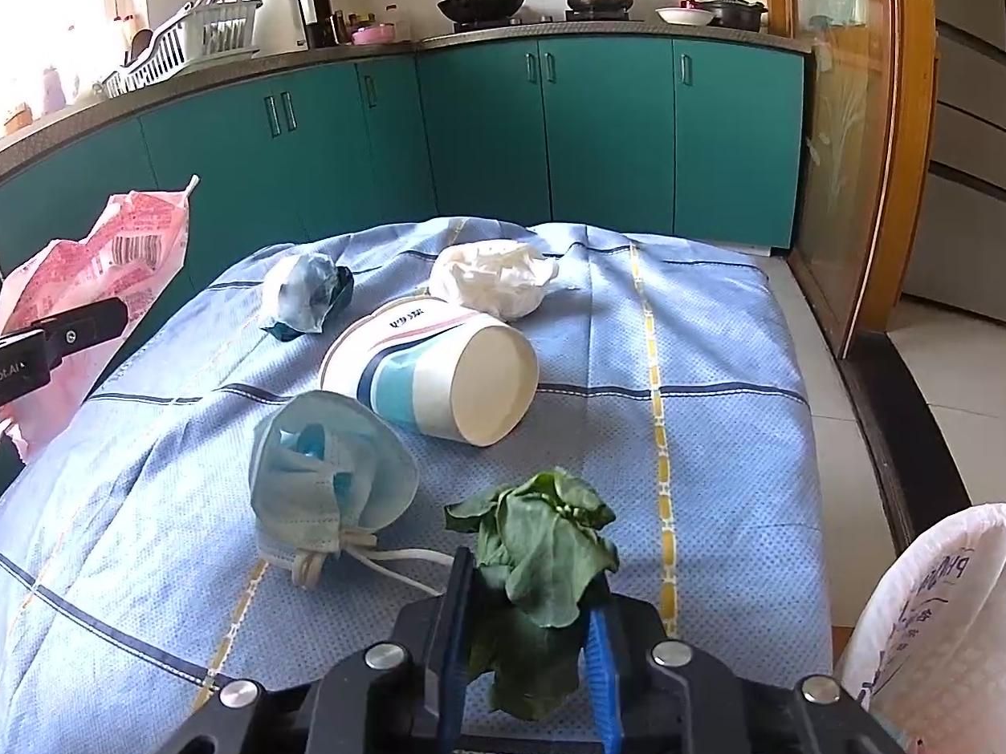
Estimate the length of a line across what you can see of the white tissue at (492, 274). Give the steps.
Actual size ≈ 6.7 cm
Opposite edges: (438, 256), (545, 292)
Size in the image = √((545 − 438)² + (292 − 256)²) = 113 px
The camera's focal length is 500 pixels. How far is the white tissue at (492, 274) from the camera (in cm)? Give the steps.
Distance from the camera = focal length × actual size ÷ size in the image = 500 × 6.7 ÷ 113 = 29.6 cm
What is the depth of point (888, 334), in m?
1.155
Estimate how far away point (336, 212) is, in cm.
111.3
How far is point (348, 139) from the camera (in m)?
1.083
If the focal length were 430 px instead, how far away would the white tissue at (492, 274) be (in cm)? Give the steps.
Distance from the camera = focal length × actual size ÷ size in the image = 430 × 6.7 ÷ 113 = 25.5 cm
